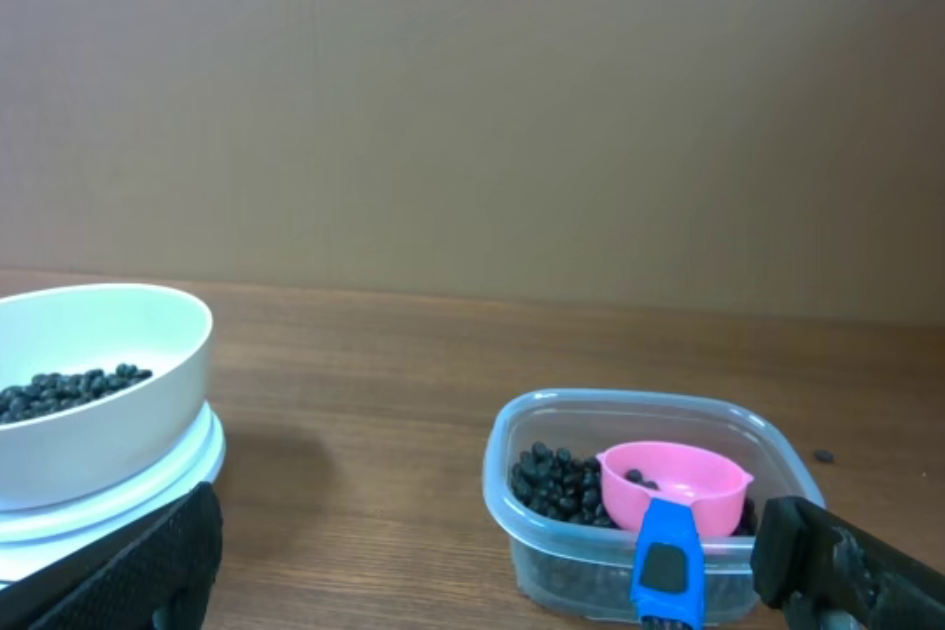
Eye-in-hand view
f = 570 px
**Question:** Current distance from fingertips to the pink scoop located at (700, 480)?
a. 16.1 inches
b. 4.1 inches
c. 6.5 inches
d. 10.2 inches
**Answer:** d. 10.2 inches

**Question:** How far ahead, along the approach direction, is the bowl located at (35, 462) from the gripper fingers?
a. 3.5 inches
b. 7.7 inches
c. 5.2 inches
**Answer:** c. 5.2 inches

**Question:** Q: lateral offset of the bowl located at (35, 462) from the end effector's fingertips.
a. 8.4 inches right
b. 8.4 inches left
**Answer:** b. 8.4 inches left

